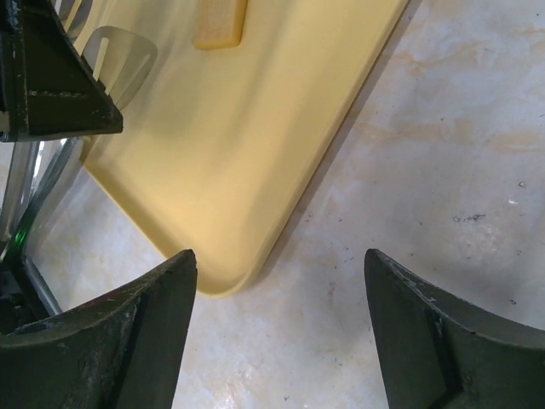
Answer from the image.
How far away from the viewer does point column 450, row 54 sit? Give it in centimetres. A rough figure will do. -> 15 cm.
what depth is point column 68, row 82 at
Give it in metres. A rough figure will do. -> 0.21 m.
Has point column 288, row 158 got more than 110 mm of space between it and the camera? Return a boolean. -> True
